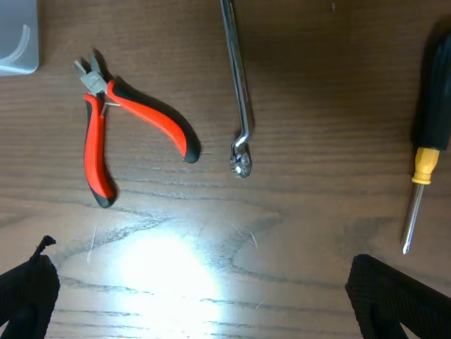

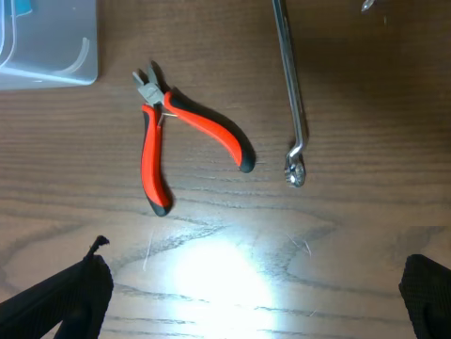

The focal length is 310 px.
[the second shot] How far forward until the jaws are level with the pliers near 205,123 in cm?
13.5 centimeters
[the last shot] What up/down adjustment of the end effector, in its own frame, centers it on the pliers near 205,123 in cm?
up 1.1 centimeters
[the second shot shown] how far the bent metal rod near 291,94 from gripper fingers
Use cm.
15.2 centimeters
